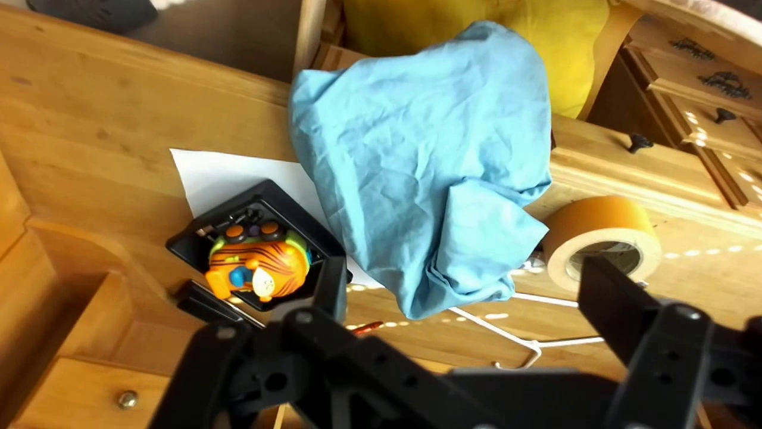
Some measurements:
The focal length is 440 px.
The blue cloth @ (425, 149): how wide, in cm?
About 24.8 cm.
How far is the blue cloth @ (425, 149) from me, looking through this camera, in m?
Its depth is about 0.410 m.
